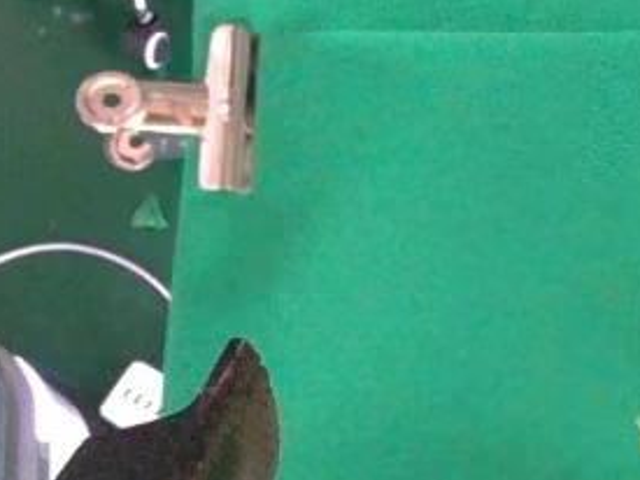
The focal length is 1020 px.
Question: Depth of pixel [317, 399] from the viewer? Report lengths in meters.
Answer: 0.366 meters

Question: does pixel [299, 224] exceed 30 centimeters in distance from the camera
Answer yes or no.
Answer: yes

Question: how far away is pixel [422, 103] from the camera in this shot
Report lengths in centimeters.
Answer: 41.2 centimeters

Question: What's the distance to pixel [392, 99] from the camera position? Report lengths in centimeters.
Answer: 41.4 centimeters

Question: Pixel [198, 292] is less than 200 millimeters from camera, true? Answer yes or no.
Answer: no

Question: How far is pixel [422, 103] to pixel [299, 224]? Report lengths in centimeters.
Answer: 7.1 centimeters

